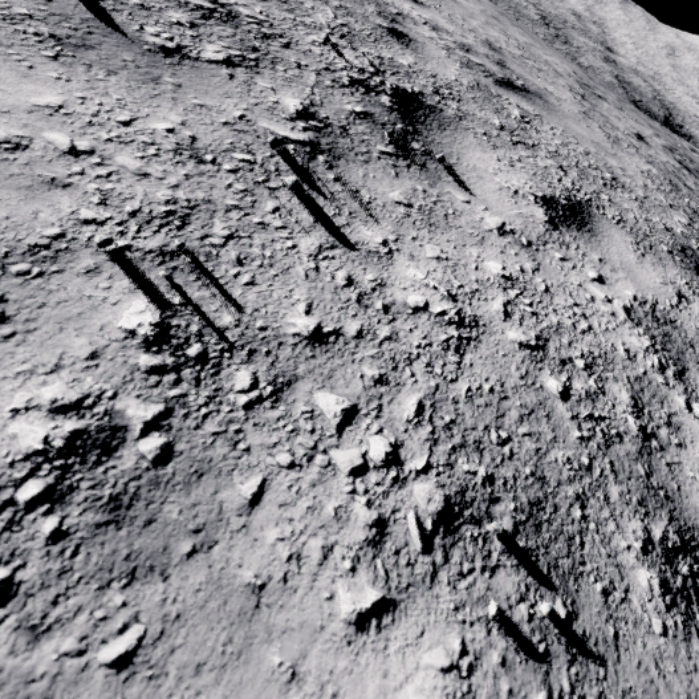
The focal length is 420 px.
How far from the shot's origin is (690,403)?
150 cm

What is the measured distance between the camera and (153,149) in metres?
1.26

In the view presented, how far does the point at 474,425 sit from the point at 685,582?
628 millimetres

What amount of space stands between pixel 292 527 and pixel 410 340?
605 millimetres

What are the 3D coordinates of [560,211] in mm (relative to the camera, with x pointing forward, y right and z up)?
(2307, 1153, 744)

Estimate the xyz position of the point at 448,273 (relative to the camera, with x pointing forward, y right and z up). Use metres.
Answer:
(1.45, 0.34, 0.25)

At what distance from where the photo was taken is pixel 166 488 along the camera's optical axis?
2.26 ft

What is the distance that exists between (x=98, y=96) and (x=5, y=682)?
1.42 meters

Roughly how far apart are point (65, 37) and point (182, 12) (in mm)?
681

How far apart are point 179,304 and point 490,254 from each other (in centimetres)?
119

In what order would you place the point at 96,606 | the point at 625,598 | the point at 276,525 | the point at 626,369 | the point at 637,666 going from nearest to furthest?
the point at 96,606 < the point at 276,525 < the point at 637,666 < the point at 625,598 < the point at 626,369

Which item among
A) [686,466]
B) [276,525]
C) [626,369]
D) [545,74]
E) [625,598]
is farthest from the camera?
[545,74]

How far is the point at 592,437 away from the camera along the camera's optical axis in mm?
1165

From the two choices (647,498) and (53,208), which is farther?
(647,498)

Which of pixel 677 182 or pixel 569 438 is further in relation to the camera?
pixel 677 182

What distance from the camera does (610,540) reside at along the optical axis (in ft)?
3.09

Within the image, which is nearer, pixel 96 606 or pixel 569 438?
pixel 96 606

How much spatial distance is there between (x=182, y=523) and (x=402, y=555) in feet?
1.25

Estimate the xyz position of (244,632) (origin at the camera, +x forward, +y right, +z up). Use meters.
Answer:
(0.59, -0.15, -0.41)

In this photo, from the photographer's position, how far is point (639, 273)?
2.17 meters

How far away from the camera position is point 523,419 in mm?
1105

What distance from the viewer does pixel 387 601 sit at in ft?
2.25

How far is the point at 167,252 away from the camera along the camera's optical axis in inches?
40.7
